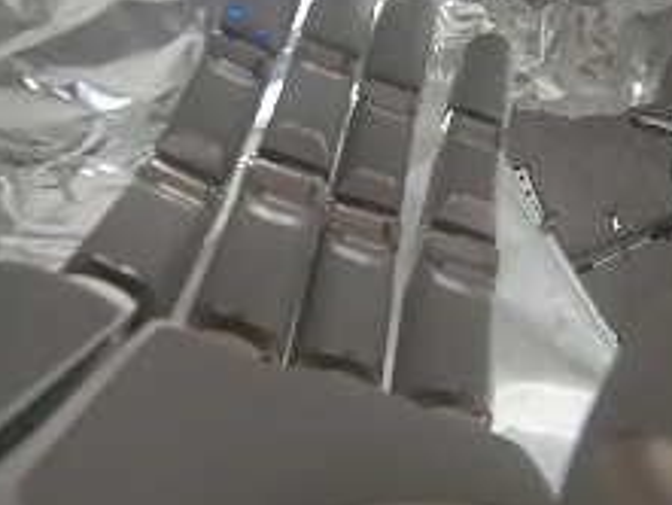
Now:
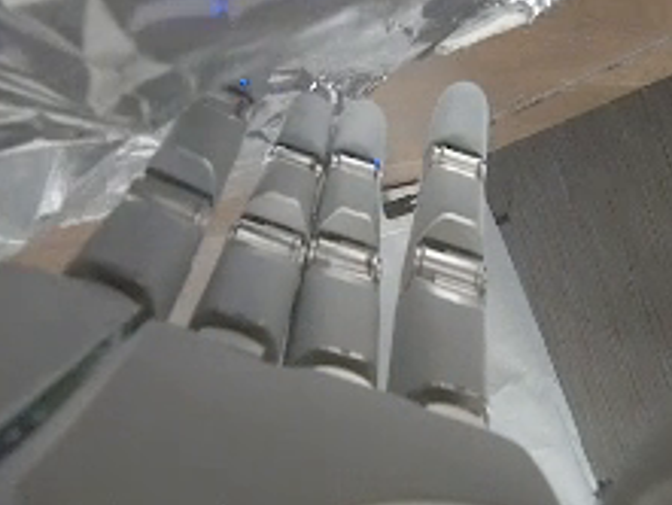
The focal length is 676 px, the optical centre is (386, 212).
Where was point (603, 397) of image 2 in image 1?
[564, 139]
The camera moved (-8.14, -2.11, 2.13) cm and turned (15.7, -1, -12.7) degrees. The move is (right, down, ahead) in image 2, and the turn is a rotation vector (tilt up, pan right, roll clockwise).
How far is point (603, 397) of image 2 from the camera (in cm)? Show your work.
Same point in image 1: (564, 139)
Lens distortion: small, but non-square pixels can throw off triangulation
Depth by eye ~ 184.3 cm
